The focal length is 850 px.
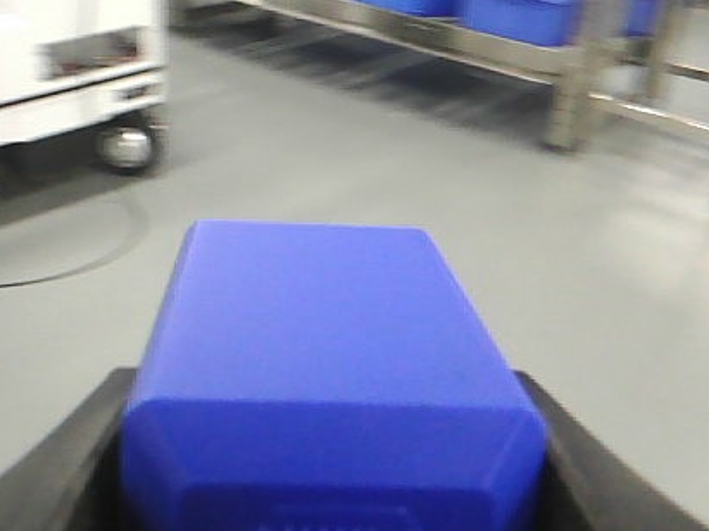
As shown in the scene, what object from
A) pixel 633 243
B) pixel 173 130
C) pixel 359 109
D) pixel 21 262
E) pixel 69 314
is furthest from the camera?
pixel 359 109

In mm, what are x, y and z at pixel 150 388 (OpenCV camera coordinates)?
(-23, 14, 95)

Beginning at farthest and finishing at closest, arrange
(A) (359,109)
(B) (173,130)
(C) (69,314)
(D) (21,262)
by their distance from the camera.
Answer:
(A) (359,109)
(B) (173,130)
(D) (21,262)
(C) (69,314)

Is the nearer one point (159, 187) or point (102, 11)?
point (102, 11)

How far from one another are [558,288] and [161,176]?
1195 mm

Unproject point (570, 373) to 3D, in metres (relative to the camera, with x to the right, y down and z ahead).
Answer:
(0.447, 0.222, 1.812)

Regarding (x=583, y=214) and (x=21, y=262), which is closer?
(x=21, y=262)

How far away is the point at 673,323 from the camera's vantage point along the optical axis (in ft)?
6.544

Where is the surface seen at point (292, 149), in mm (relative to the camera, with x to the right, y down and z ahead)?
(-201, -380, 2764)

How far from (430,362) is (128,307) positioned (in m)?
1.884

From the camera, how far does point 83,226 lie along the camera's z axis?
2.225m

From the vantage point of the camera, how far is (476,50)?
280.7cm

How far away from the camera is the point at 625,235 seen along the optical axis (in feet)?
7.752

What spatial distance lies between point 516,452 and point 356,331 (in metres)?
0.026

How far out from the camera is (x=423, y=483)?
0.297ft

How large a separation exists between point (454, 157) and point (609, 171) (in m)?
0.485

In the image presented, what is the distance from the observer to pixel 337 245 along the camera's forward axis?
0.142m

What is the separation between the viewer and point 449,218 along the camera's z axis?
2.399 m

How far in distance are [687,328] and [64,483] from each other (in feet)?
6.738

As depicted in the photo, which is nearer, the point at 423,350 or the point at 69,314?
the point at 423,350

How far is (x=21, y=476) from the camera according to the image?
0.298 feet

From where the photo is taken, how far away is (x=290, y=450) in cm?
9.1
